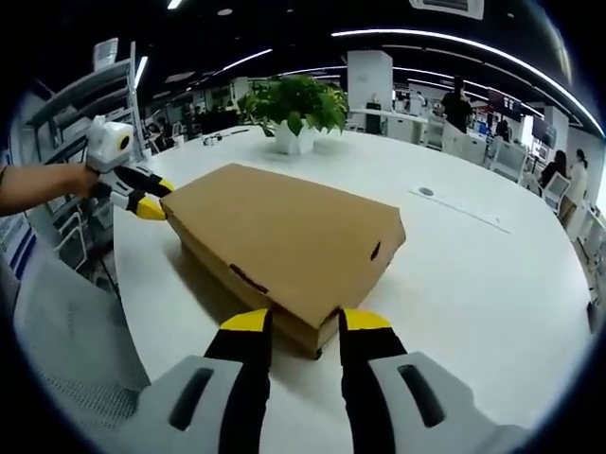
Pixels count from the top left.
> Which is more close to camera, the point at [356, 81] or the point at [202, 151]?
[A] the point at [356, 81] [B] the point at [202, 151]
B
> Ranking the point at [144, 283] and the point at [242, 325] by distance from the camera, which comes out farther?
[A] the point at [242, 325] [B] the point at [144, 283]
B
> What's the range from the camera to the point at [433, 131]?
[A] 2.20 m [B] 9.52 m [C] 4.58 m
A
